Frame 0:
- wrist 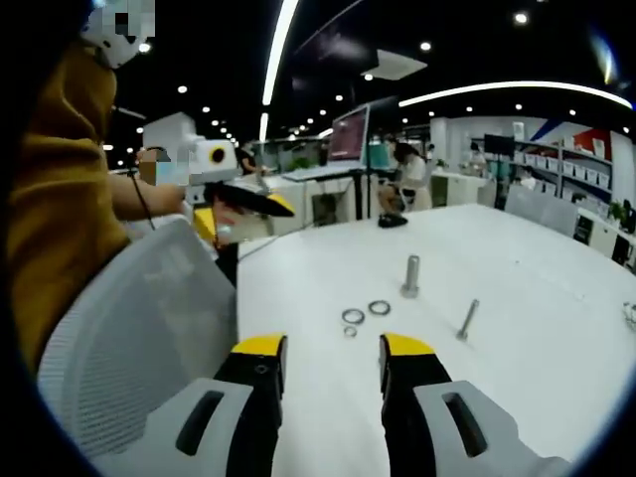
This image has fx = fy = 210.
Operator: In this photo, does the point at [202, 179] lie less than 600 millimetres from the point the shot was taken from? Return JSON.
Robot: {"result": true}
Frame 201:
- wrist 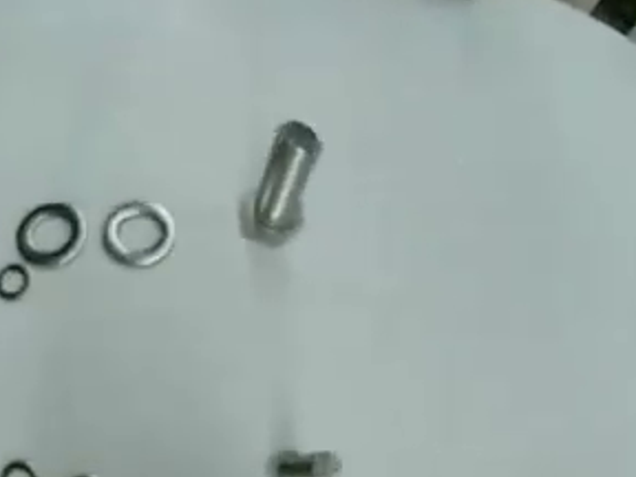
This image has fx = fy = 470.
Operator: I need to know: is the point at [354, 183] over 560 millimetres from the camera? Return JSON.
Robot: {"result": false}
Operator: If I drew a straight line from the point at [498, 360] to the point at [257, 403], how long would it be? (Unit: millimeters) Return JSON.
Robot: {"result_mm": 136}
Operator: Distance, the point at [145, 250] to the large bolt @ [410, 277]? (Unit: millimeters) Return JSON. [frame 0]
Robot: {"result_mm": 367}
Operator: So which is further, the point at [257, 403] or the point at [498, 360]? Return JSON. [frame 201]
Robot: {"result": "point at [498, 360]"}
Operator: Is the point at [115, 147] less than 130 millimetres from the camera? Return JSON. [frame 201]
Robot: {"result": false}
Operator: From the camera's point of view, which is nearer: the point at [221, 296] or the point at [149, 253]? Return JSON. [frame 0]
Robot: {"result": "point at [149, 253]"}
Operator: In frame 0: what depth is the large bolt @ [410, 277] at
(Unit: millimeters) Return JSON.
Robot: {"result_mm": 305}
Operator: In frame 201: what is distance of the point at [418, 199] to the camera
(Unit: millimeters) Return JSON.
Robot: {"result_mm": 274}
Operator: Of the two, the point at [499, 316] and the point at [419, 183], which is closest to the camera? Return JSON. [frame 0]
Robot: {"result": "point at [499, 316]"}
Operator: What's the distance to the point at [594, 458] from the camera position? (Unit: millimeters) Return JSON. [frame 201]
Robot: {"result_mm": 234}
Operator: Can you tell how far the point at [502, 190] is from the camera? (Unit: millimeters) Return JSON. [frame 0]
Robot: {"result_mm": 2378}
